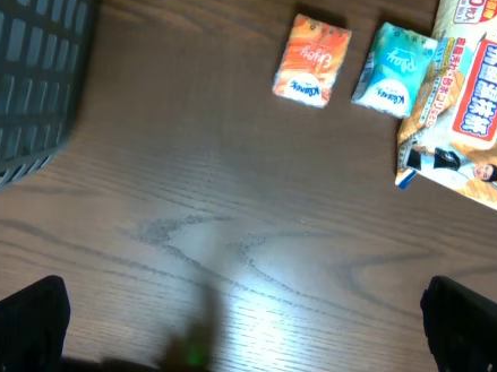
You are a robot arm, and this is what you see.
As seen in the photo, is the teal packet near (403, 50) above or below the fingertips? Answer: The teal packet near (403, 50) appears above the fingertips in the photo.
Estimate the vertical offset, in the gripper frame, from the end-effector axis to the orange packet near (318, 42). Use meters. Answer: The TCP, moving up or down in the gripper's frame to center on the orange packet near (318, 42), needs to go 0.030 m up.
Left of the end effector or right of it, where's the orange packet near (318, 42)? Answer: To reach the orange packet near (318, 42), the hand has to go right.
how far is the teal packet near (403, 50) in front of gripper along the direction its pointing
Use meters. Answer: In the pointing direction, the distance still to close between the jaws and the teal packet near (403, 50) is 0.268 m.
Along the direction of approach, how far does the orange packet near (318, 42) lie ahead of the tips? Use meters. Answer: The axial distance from the jaws to the orange packet near (318, 42) is 0.276 m.
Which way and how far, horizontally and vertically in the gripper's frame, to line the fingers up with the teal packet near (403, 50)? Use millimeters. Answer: To line the gripper up with the teal packet near (403, 50) in its own frame, it should move 143 mm to the right and 24 mm up.
